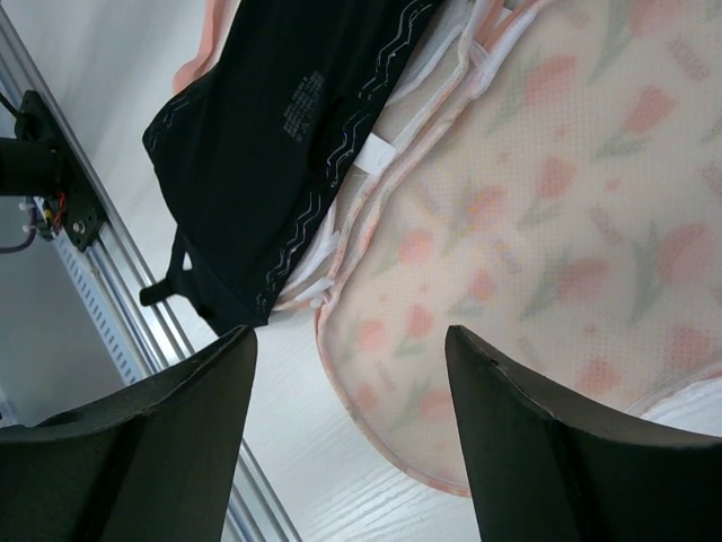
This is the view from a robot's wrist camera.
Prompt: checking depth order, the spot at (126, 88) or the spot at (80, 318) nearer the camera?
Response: spot at (126, 88)

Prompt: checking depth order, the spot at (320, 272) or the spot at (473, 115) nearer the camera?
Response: spot at (473, 115)

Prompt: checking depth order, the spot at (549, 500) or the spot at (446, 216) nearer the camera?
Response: spot at (549, 500)

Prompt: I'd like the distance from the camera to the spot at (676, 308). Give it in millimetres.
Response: 211

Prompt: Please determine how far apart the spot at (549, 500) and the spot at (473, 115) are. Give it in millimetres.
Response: 218

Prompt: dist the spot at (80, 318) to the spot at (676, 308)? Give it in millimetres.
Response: 590

